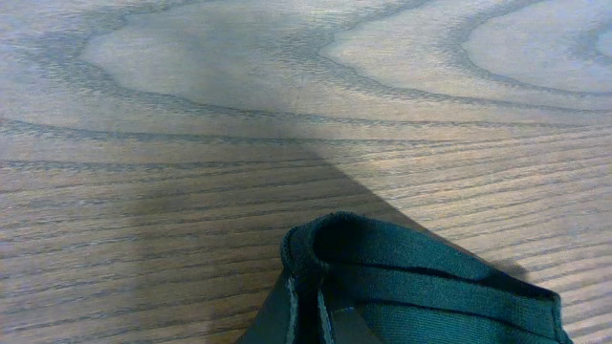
Which of these two is further from the camera: the fabric at [383, 268], the point at [476, 116]? Format: JSON
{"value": "point at [476, 116]"}

Which of these two is further from the camera: the point at [493, 327], the point at [319, 15]? Format: JSON
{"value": "point at [319, 15]"}

Which of these two is further from the camera: the point at [242, 82], the point at [213, 318]? Format: JSON
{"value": "point at [242, 82]"}

Range to the point at [27, 310] (millimetres)? Format: JSON
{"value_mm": 107}

